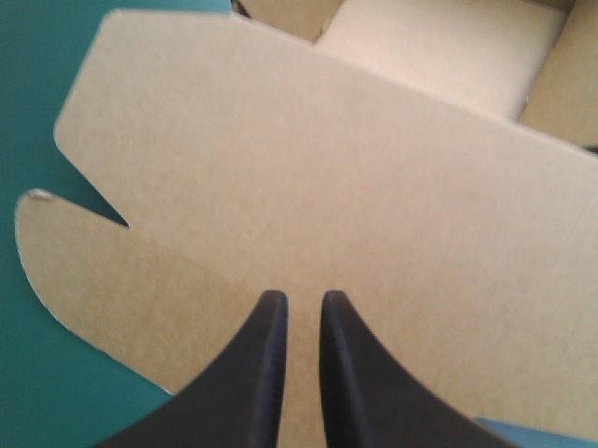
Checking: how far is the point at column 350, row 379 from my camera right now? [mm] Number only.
79

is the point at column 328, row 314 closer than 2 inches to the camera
no

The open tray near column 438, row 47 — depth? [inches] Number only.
16.4

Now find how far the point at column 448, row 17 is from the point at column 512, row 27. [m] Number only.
0.058

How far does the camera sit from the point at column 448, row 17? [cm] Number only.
42.6

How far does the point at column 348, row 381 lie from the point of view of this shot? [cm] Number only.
7.8

